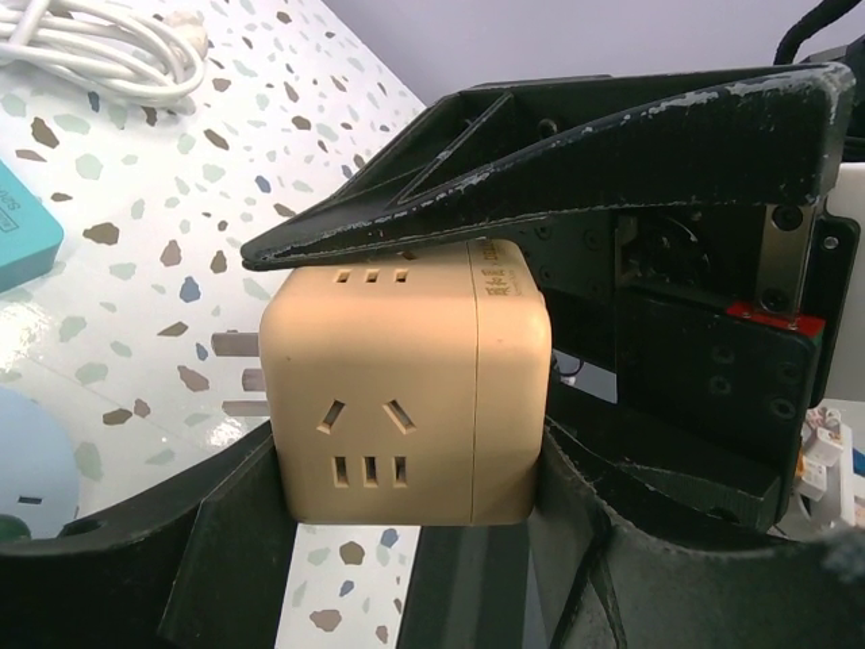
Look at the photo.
Prompt: A cursor meant for the teal power strip seen at x=31, y=235 was placed on the plug seen at x=407, y=361 by mistake. Which direction, as seen in this photo, corrects it: right or left?
Response: Left.

Prompt: To come at the teal power strip seen at x=31, y=235 from its side facing the gripper, should you approach it from its right or left, in the camera's view?
Response: Right.

